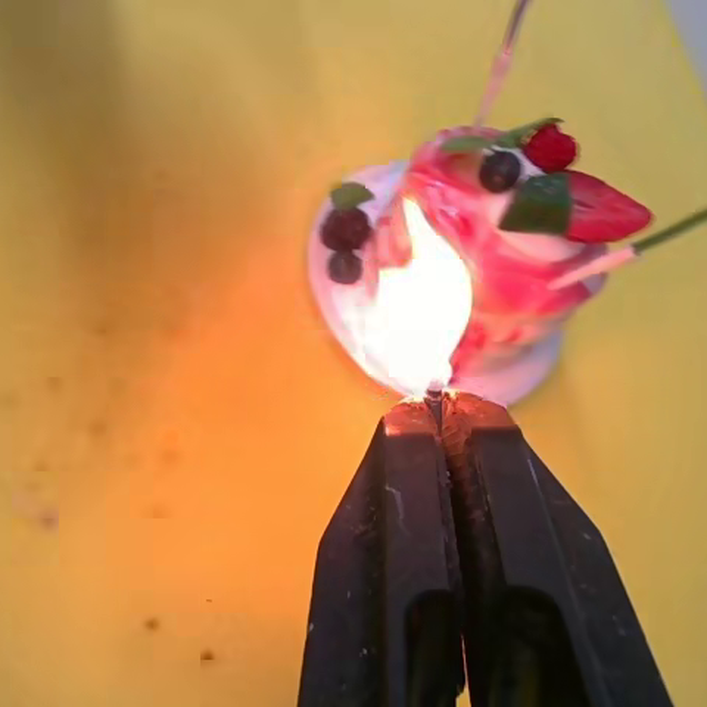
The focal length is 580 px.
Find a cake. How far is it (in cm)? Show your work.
Pixel: (485, 251)
Edges: (358, 363), (576, 144)
Apparent size = sqrt((576 - 358)^2 + (363 - 144)^2) = 309 px
Real size: about 11.3 cm
Distance = focal length * real size / apparent size = 580 * 11.3 / 309 = 21.2 cm
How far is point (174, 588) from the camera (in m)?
0.181
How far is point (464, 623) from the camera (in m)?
0.065
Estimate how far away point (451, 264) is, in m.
0.206
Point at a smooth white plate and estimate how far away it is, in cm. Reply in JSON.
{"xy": [530, 368], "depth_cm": 24.6}
